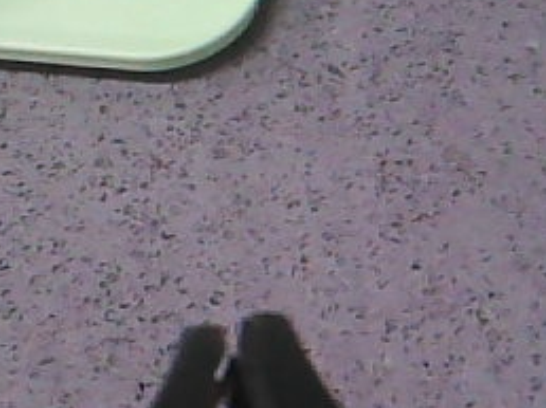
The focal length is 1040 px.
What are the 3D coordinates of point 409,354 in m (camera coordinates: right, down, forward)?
(0.035, 0.038, 0.274)

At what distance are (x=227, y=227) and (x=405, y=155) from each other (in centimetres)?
5.7

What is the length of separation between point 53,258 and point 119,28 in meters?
0.087

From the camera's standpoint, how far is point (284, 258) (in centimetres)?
29.1

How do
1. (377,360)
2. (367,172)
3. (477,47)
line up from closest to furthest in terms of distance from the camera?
(377,360)
(367,172)
(477,47)

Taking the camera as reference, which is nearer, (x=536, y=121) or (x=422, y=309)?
(x=422, y=309)

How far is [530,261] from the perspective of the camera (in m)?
0.286

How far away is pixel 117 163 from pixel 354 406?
0.337ft

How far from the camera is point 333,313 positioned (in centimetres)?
28.1

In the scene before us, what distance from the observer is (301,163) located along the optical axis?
308 mm

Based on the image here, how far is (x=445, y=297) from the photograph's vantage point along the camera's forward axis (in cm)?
28.2

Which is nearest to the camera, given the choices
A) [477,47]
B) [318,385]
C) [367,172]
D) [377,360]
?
[318,385]

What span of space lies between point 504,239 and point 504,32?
7.8 centimetres

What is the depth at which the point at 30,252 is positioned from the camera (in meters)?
0.297

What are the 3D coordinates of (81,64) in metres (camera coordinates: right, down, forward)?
(-0.061, -0.044, 0.328)

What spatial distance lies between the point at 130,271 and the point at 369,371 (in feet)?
0.234

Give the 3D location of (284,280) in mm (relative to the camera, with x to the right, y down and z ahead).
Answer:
(3, 21, 287)

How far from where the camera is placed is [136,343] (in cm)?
28.0

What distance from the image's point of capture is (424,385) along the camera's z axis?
269 millimetres

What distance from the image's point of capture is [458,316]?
278 mm

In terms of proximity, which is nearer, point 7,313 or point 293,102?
point 7,313

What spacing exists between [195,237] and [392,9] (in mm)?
106

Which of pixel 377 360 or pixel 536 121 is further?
pixel 536 121
